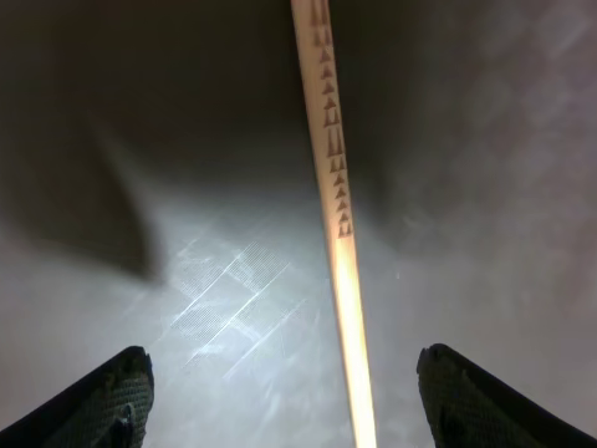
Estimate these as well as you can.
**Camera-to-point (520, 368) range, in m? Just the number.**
0.153

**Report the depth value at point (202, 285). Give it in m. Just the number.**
0.116

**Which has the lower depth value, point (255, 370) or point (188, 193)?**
point (188, 193)

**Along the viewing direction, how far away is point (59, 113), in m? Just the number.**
0.092

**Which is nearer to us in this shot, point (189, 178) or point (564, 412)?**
point (189, 178)

